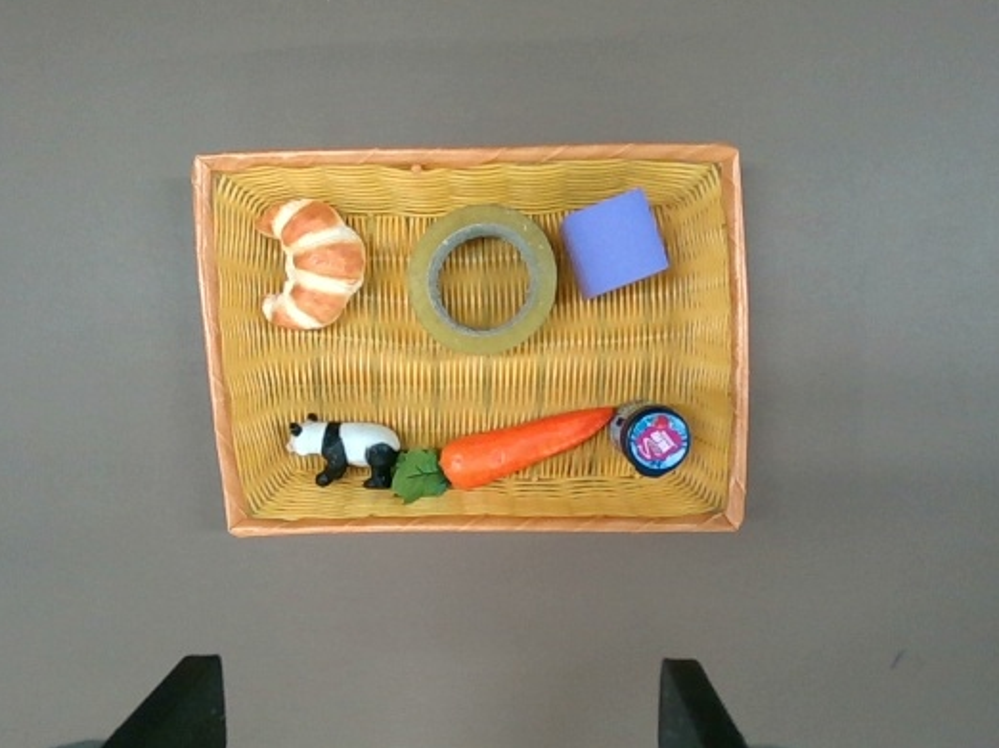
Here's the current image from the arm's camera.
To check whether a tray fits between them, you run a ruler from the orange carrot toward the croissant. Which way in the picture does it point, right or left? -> left
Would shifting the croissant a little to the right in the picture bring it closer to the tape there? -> yes
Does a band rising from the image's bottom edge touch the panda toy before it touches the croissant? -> yes
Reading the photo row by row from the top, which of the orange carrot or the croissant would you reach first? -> the croissant
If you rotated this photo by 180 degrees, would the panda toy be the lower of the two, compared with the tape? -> no
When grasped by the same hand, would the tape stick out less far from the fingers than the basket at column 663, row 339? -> yes
